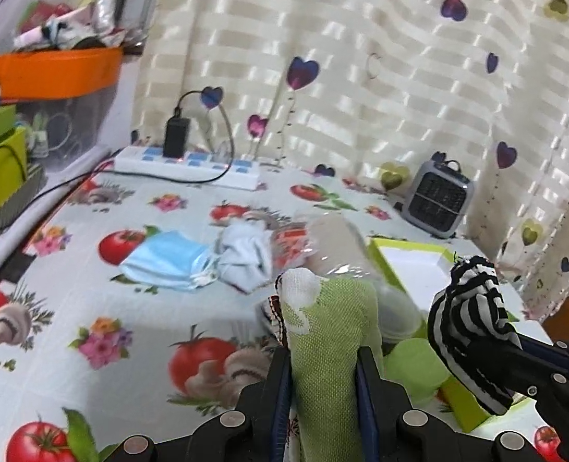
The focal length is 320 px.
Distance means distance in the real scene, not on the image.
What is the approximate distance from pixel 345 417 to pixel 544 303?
1.127 metres

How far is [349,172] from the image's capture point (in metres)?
0.696

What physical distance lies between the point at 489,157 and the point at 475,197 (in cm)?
11.4

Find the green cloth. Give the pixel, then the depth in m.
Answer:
(331, 367), 0.097 m

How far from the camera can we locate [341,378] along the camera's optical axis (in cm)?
9.6

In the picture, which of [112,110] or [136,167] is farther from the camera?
[112,110]

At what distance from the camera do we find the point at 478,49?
0.511 meters

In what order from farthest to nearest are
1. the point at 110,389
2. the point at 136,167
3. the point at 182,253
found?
the point at 136,167 > the point at 182,253 > the point at 110,389

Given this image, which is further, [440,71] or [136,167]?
[440,71]

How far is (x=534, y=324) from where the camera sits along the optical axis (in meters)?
0.401

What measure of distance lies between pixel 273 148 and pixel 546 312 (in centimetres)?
101.4

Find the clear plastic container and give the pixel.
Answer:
(362, 263)

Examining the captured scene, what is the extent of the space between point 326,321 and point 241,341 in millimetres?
188

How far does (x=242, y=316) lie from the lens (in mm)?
302

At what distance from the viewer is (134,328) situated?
25.7cm

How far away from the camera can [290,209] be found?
1.707 feet

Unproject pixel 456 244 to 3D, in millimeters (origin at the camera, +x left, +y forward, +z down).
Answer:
(-351, 592, 21)

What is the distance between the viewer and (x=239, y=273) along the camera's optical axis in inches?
12.73

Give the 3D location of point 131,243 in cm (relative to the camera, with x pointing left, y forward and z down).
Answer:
(18.2, 35.3, 1.0)
